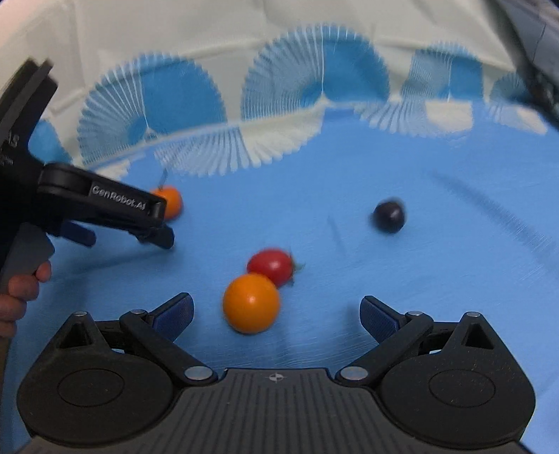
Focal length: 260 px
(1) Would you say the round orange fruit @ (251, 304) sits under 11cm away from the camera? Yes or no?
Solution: no
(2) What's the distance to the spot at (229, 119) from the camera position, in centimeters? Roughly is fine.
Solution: around 41cm
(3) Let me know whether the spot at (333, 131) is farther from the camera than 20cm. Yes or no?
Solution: yes
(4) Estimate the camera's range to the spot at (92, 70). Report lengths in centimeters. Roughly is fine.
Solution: around 30cm
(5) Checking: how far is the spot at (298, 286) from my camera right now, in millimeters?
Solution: around 183mm
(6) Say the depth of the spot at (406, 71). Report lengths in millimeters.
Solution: around 391mm
